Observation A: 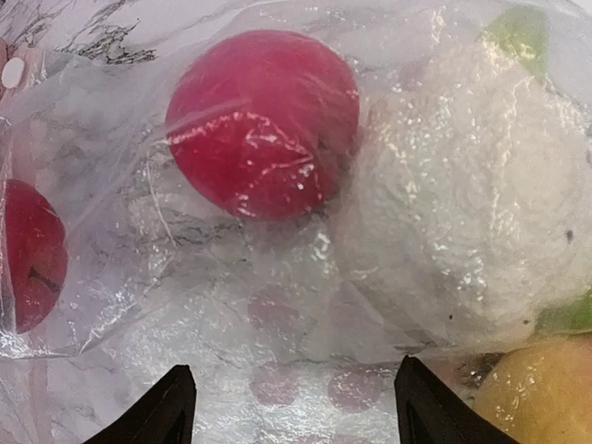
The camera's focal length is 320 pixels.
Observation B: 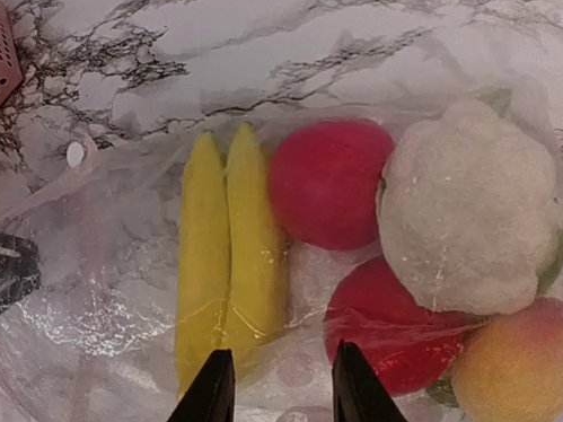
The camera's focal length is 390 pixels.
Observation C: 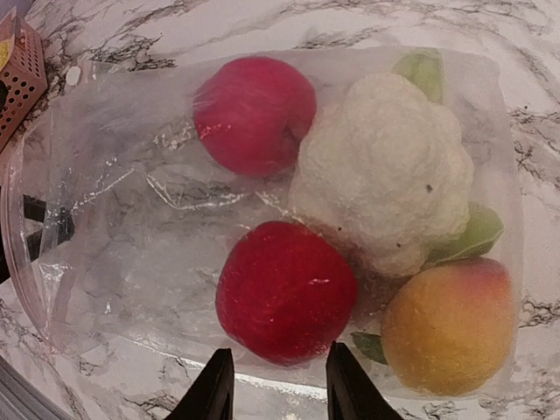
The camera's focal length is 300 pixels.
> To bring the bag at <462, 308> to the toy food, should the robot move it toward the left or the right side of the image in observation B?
left
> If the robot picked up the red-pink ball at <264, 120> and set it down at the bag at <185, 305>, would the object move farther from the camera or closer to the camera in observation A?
farther
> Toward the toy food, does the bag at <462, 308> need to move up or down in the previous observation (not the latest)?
up
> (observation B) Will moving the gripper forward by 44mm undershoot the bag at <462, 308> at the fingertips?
yes
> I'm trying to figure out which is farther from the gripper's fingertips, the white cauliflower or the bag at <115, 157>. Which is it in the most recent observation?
bag
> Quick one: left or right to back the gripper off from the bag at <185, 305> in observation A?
right
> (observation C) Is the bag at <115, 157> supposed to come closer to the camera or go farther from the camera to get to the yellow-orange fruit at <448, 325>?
closer
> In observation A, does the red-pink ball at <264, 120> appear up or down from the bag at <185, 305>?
up
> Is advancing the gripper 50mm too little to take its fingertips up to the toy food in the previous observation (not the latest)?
yes
